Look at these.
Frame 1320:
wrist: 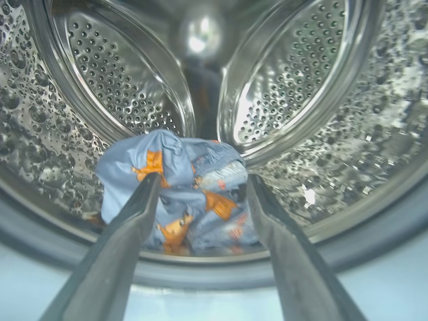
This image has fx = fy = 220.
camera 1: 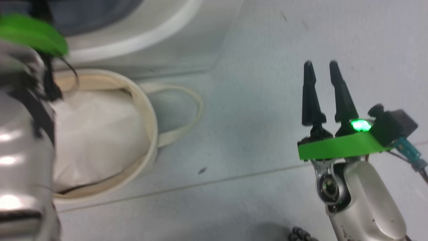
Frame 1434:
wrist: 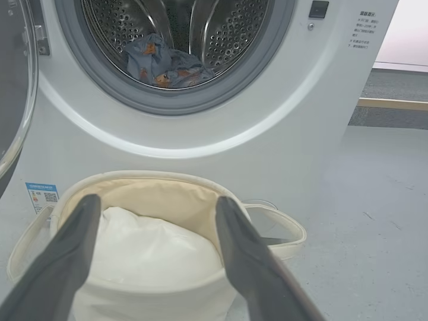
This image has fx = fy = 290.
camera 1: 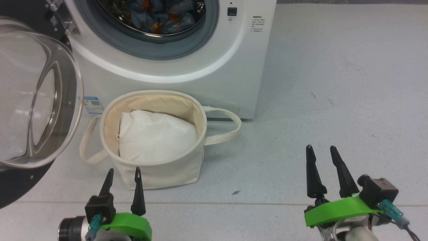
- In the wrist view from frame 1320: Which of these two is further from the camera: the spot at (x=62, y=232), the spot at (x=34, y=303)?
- the spot at (x=62, y=232)
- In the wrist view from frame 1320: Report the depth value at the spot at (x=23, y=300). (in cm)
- around 14.4 cm
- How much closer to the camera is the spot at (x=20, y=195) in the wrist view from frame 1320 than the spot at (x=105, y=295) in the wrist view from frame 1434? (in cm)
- 15.5 cm
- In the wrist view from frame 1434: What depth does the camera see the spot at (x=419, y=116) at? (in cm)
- around 123.2 cm
